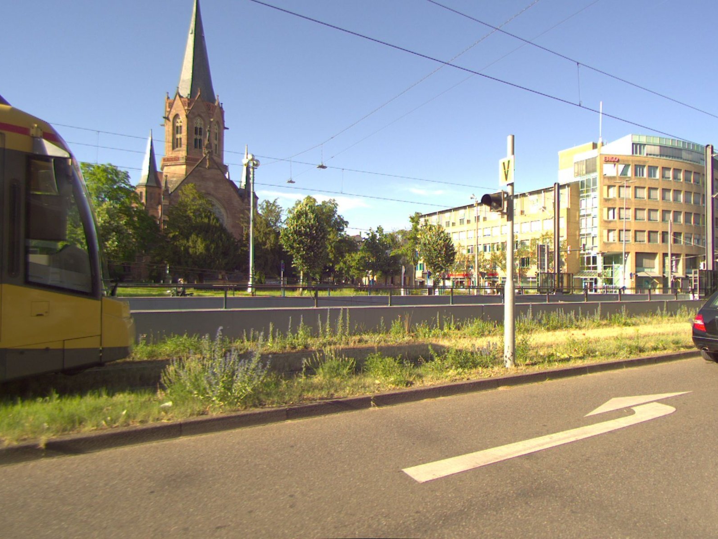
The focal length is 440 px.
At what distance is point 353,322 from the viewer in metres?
10.4

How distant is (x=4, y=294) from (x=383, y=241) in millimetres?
71753

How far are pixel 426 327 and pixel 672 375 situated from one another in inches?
201

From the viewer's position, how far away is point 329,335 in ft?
31.8

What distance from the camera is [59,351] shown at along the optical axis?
503 cm

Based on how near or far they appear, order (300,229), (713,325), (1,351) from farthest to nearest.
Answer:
(300,229) → (713,325) → (1,351)

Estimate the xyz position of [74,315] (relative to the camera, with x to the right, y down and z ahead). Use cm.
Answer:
(-351, 55, 557)

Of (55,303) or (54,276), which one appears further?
(54,276)

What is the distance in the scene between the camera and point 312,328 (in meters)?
9.77

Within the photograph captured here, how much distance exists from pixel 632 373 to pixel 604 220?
75001 mm

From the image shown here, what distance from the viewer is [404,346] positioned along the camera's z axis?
8294 millimetres

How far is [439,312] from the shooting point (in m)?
11.6

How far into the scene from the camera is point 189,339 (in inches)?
310

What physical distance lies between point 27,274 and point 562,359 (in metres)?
7.42

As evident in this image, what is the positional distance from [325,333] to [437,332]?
283 centimetres

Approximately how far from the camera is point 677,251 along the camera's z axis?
7490 centimetres

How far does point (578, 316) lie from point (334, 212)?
194 feet

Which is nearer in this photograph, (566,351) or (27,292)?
(27,292)

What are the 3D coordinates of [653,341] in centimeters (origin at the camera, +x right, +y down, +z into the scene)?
(619, 145, 908)

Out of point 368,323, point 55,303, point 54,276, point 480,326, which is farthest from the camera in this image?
point 480,326

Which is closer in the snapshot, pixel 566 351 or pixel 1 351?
pixel 1 351

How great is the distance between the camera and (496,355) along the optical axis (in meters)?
7.38

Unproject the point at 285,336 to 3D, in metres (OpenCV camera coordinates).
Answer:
(-1.43, 1.26, 8.66)
